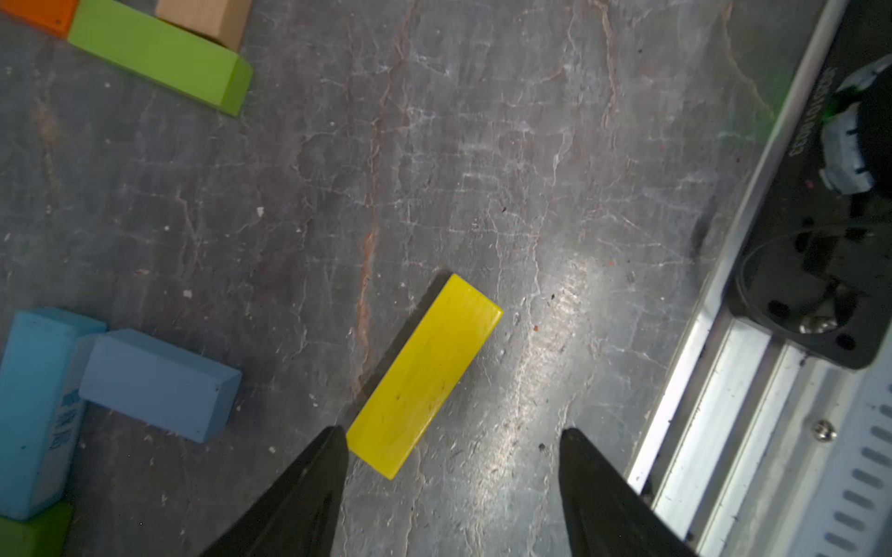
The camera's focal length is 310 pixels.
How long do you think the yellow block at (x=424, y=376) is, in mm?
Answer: 88 mm
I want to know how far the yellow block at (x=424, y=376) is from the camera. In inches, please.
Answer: 5.5 in
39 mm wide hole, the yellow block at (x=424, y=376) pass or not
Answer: yes
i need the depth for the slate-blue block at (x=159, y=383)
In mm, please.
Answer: 139 mm
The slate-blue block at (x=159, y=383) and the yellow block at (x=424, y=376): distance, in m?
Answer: 0.119 m
